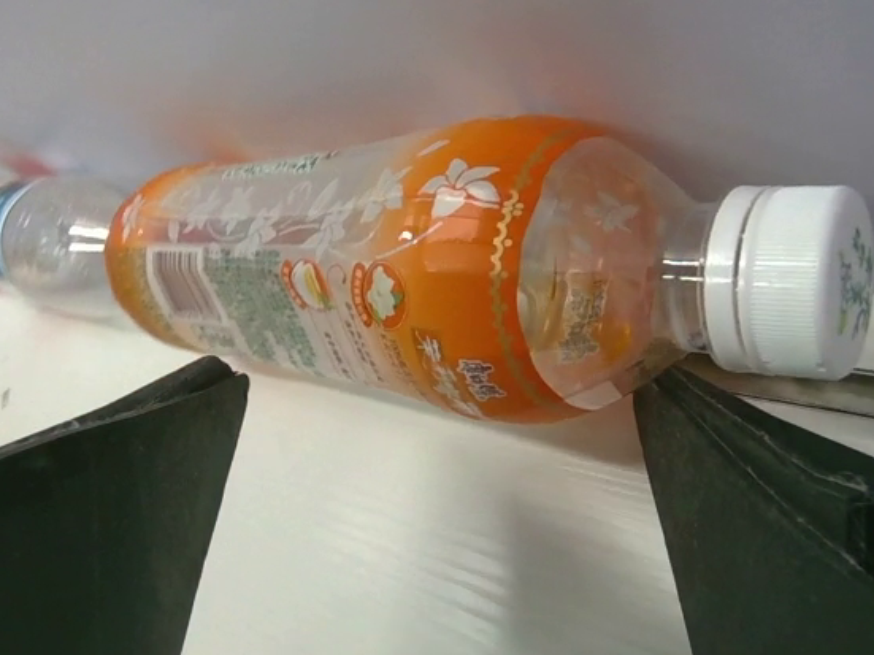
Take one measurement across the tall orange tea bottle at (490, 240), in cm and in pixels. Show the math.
Actual size ~ 5.3 cm
Edge pixels: (490, 119), (490, 417)
Apparent size = 417 - 119 = 298 px
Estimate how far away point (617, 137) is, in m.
0.137
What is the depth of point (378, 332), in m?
0.126
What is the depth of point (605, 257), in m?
0.107
